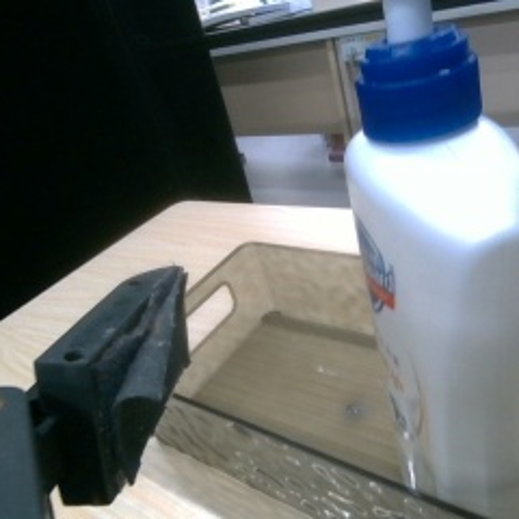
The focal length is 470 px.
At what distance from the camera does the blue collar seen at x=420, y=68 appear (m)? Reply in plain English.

The blue collar seen at x=420, y=68 has a depth from the camera of 0.13 metres.

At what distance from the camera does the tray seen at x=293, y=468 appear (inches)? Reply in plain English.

Seen from the camera, the tray seen at x=293, y=468 lies at a depth of 9 inches.

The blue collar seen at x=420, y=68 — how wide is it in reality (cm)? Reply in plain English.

Width-wise, the blue collar seen at x=420, y=68 comes in at 3 centimetres.

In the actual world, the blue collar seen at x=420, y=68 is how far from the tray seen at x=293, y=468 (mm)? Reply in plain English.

The Euclidean distance from the blue collar seen at x=420, y=68 to the tray seen at x=293, y=468 measures 195 millimetres.

